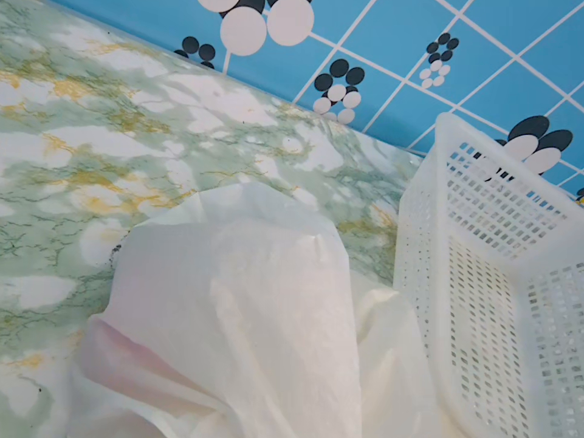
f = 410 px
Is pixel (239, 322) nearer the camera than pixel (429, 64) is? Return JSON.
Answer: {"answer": true}
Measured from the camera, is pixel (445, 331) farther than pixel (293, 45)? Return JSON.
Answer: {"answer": false}
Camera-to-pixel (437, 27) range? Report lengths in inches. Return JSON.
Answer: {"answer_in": 20.8}
